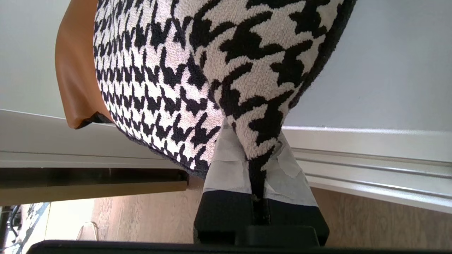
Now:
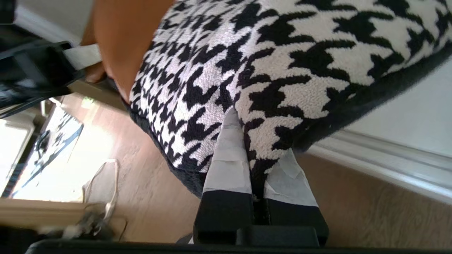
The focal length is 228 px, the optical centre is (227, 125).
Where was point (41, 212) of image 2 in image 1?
out of view
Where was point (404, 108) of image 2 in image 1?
[337, 117]
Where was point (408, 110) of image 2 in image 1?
[341, 118]
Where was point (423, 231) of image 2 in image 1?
[391, 234]
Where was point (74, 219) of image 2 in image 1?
out of view
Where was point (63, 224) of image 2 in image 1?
out of view
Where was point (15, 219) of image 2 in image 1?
out of view
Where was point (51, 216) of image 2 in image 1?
out of view
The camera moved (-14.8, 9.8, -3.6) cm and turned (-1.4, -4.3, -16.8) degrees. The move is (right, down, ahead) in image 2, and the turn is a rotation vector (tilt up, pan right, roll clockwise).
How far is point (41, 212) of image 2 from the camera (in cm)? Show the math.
Same point in image 1: out of view, so can't triangulate
Depth ≈ 128.2 cm
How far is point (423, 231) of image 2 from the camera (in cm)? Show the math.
Same point in image 1: (391, 234)
Lens distortion: too large to triangulate
Depth ≈ 56.7 cm
